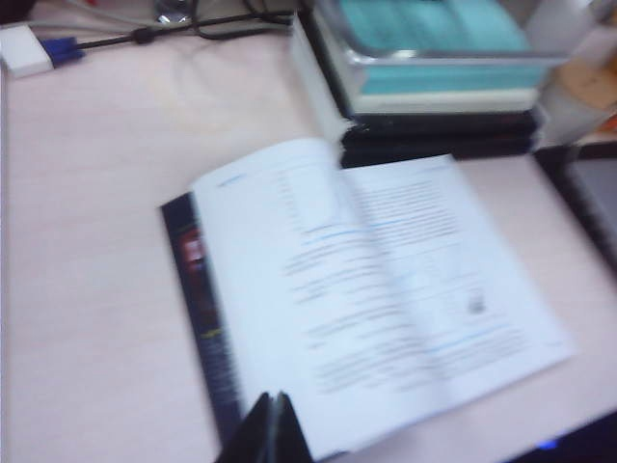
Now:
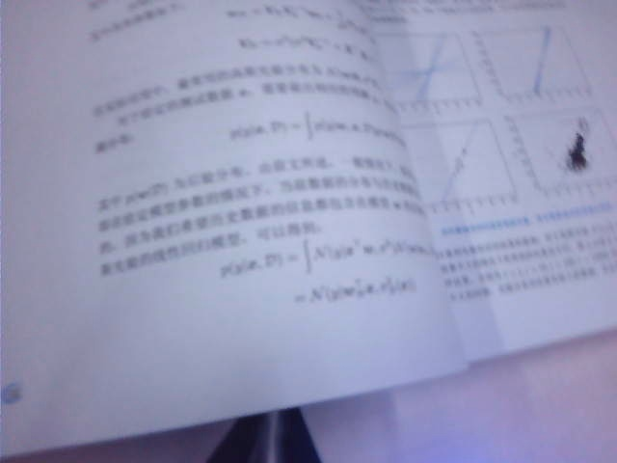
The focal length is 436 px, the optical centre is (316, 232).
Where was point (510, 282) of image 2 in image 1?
[460, 370]
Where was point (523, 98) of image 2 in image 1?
[450, 282]
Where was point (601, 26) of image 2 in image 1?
[480, 239]
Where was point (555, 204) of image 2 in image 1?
[473, 331]
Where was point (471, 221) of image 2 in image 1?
[438, 344]
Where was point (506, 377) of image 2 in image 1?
[465, 415]
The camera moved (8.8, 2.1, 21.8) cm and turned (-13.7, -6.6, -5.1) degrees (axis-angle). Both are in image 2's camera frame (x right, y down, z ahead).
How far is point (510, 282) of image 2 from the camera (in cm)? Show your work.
In image 1: (460, 370)
Lens distortion: small
Corrected for the turn = (460, 370) rotated by (13.7, 6.6, 5.1) degrees = (501, 279)
Shift in x = 501 - 510 = -9 px, too small to triangulate
Depth ≈ 17.1 cm
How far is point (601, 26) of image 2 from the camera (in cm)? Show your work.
In image 1: (480, 239)
Lens distortion: small
Corrected for the turn = (480, 239) rotated by (13.7, 6.6, 5.1) degrees = (548, 149)
Shift in y = 149 - 26 = 123 px
Pixels from centre = 149 - 232 = -83 px
Depth = (focal length × move down - pixels from centre × move ahead) / shift = (436 × 2.1 - (-83) × 21.8) / 123 = (915.6 - (-1809.4)) / 123 = 2725 / 123 = 22.2 cm
